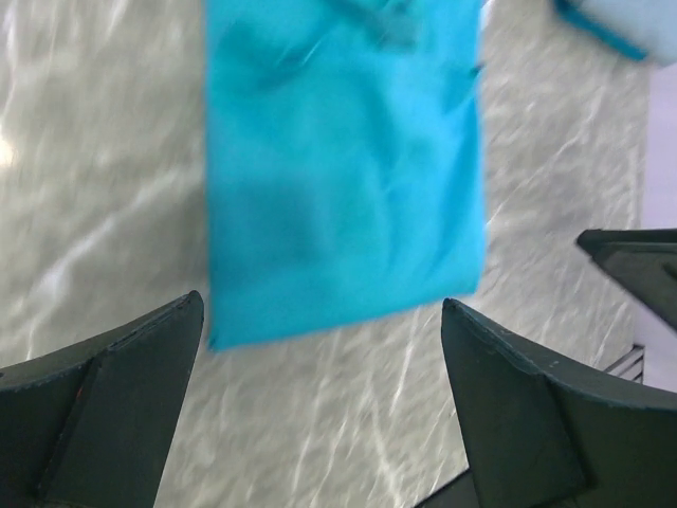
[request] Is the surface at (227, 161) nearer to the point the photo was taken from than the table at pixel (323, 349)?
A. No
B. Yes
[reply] B
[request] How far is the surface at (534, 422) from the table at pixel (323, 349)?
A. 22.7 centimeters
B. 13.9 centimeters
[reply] A
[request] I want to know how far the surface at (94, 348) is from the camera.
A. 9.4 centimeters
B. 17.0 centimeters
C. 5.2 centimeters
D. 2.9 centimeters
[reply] A
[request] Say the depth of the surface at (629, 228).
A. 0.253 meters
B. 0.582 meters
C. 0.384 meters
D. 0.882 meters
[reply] B
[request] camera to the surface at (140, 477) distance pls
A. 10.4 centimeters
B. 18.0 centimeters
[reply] A
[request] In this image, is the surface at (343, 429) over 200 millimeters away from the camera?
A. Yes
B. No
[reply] A
